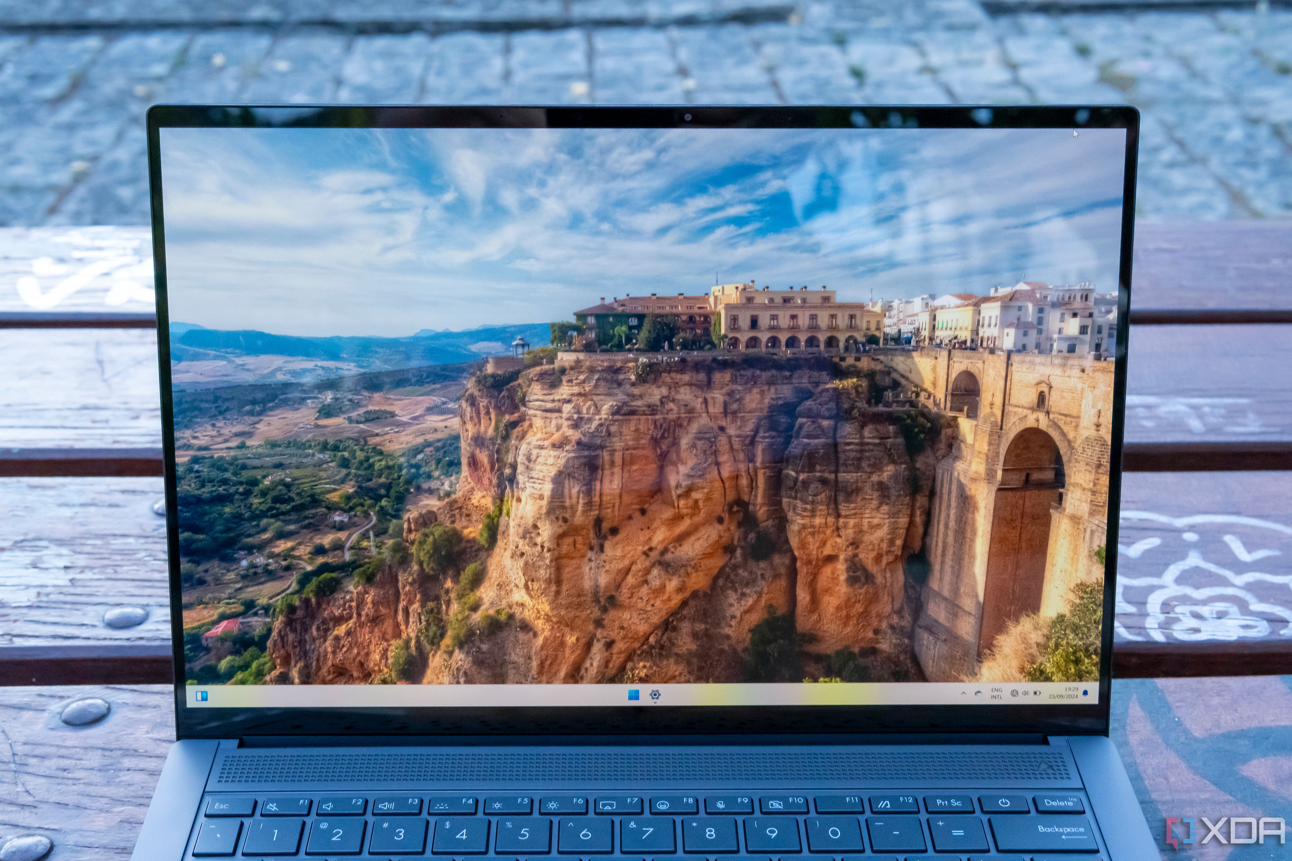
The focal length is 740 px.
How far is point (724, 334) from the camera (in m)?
0.242
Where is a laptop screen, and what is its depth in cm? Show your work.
Location: (644, 411)
Edge pixels: (178, 418), (1109, 411)
Size in the image = √((1109 - 178)² + (418 - 411)²) = 931 px
Actual size ≈ 30.7 cm
Depth = focal length · actual size / size in the image = 740 · 30.7 / 931 = 24.4 cm
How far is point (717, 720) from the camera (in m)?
0.243
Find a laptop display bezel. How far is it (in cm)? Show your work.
Location: (644, 717)
Edge pixels: (171, 500), (1116, 469)
Size in the image = √((1116 - 171)² + (500 - 469)²) = 946 px
Actual size ≈ 30.0 cm
Depth = focal length · actual size / size in the image = 740 · 30.0 / 946 = 23.5 cm
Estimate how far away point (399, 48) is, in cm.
33.3
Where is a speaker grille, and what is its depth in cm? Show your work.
Location: (637, 767)
Edge pixels: (217, 767), (1063, 767)
Size in the image = 1063 - 217 = 846 px
Actual size ≈ 26.7 cm
Depth = focal length · actual size / size in the image = 740 · 26.7 / 846 = 23.4 cm
